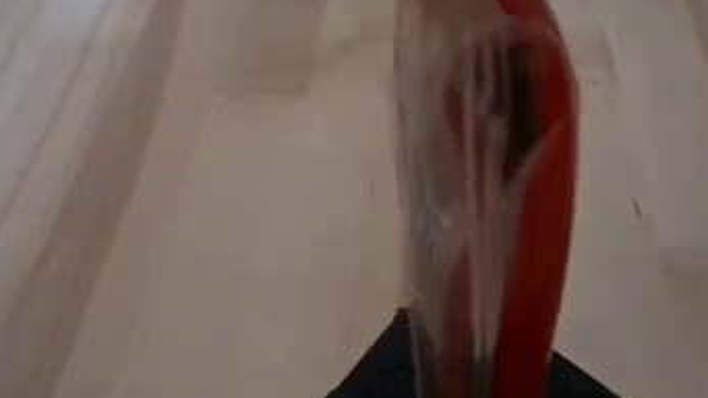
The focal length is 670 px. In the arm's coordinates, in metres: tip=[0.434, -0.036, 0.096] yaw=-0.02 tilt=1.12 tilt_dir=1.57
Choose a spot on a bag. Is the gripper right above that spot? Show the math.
Bag: pixel (477, 370)
Going straight down, the gripper lands at: (459, 345)
Error right in the image ≈ -0.001 m
Error up in the image ≈ -0.022 m
Image right, in the arm's axes = (cos(yaw), sin(yaw)) = (cos(-0.02), sin(-0.02)) = (1.000, -0.020)
Image up, in the arm's axes = (-sin(yaw), cos(yaw)) = (0.020, 1.000)
Move = error right * image right + error up * image up = -0.001 * (1.000, -0.020) + (-0.022) * (0.020, 1.000) = (-0.001, -0.022) m
Target = tip + move = (0.434, -0.036) + (-0.001, -0.022) = (0.433, -0.058) m
Length of the move = sqrt((-0.001)^2 + (-0.022)^2) = 0.022 m
Lined up (within 0.02 m)? 0.022 >= 0.02, so no
